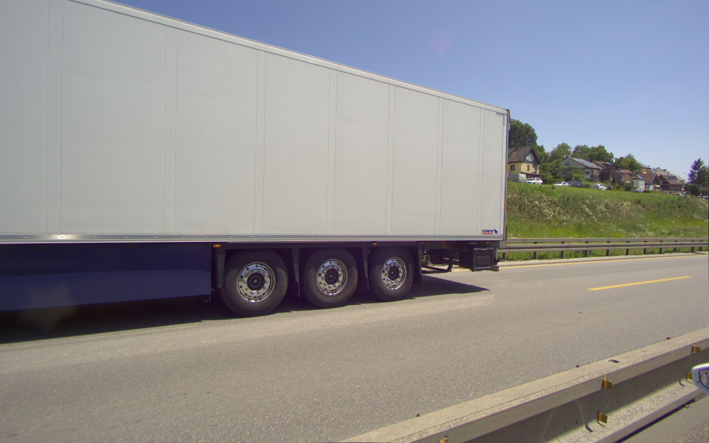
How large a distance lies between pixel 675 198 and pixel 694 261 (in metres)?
77.6

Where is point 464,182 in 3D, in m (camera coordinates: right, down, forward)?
(2.27, -0.83, 7.68)

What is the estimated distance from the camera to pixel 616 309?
6478 mm

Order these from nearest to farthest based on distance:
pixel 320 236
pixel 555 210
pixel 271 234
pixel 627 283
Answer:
pixel 271 234 < pixel 320 236 < pixel 627 283 < pixel 555 210

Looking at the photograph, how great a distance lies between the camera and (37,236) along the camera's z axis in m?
4.16

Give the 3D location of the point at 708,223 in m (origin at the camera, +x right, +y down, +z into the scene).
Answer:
(59.47, -0.18, 61.63)

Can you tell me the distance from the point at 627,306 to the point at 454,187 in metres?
3.77

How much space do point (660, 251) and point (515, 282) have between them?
649 inches

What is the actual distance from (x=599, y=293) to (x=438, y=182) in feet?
14.2

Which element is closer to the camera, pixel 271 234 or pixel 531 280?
pixel 271 234

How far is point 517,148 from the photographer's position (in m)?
8.50

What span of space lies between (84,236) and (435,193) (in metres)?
5.67

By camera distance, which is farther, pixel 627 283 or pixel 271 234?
pixel 627 283

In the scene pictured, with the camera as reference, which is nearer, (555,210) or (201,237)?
(201,237)

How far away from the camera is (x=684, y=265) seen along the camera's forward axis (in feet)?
45.1

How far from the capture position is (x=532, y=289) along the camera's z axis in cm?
821

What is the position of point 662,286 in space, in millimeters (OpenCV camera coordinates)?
(7533, 1473, 8981)

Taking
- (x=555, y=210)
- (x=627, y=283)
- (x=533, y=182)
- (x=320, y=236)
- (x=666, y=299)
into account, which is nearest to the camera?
(x=320, y=236)

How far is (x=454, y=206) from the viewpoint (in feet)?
24.8

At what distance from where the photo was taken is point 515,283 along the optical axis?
894cm

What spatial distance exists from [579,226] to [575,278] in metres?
24.8

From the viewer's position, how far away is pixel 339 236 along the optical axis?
20.7ft

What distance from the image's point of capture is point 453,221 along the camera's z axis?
7.54 metres
